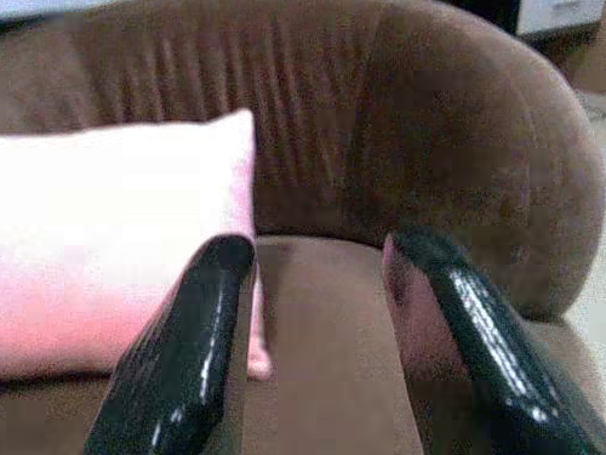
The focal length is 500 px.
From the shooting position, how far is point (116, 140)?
19.84 inches

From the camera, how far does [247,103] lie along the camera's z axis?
71.0cm

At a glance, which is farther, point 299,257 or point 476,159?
point 299,257

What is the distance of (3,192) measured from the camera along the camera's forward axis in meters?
0.458

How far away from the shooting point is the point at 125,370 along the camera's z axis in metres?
0.063

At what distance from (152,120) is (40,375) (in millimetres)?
374

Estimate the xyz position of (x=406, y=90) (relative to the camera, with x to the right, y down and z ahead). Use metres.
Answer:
(0.132, -0.176, 0.632)

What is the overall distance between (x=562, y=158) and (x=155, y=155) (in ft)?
1.365

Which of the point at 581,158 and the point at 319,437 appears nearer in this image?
the point at 319,437

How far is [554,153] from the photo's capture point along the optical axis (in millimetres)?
516

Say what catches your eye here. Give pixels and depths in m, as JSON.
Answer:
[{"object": "pink pillow", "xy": [61, 243], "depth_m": 0.448}]

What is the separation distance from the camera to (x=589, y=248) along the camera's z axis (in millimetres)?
530

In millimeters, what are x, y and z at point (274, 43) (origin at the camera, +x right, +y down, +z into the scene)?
(-42, -268, 705)

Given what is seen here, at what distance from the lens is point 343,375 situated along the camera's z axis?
484 mm

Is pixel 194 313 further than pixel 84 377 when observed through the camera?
No

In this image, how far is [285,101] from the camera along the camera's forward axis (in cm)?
70.5

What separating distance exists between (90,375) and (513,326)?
49.8cm
